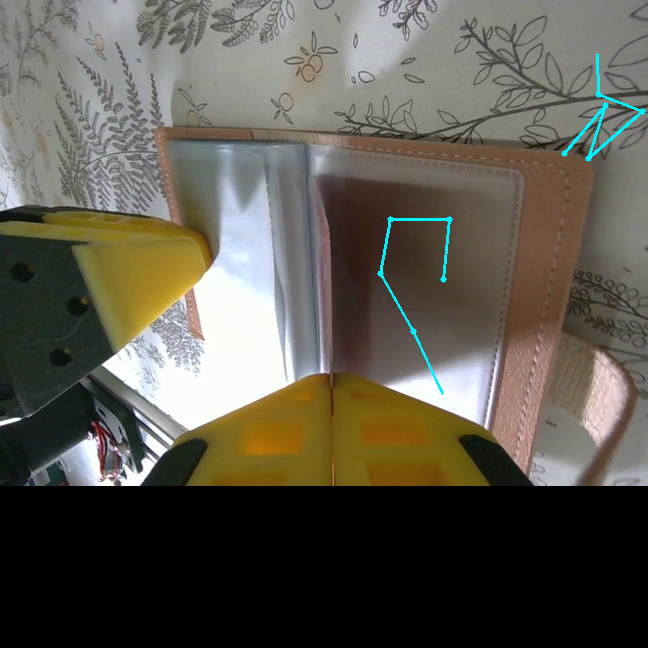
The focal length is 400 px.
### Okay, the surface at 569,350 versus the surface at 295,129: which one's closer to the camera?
Of the surface at 569,350 and the surface at 295,129, the one in front from the camera's view is the surface at 569,350.

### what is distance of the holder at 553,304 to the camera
From the viewpoint of this photo, the holder at 553,304 is 0.091 m away.

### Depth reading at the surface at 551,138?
The distance from the camera to the surface at 551,138 is 0.085 m.

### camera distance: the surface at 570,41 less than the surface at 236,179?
yes

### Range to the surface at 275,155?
From where the picture was taken, the surface at 275,155 is about 0.124 m away.

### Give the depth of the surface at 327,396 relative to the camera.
The depth at the surface at 327,396 is 0.078 m.

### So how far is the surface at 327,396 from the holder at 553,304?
The segment joining the surface at 327,396 and the holder at 553,304 has a length of 0.056 m.

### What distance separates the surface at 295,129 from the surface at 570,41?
From the surface at 295,129 to the surface at 570,41 it is 0.077 m.

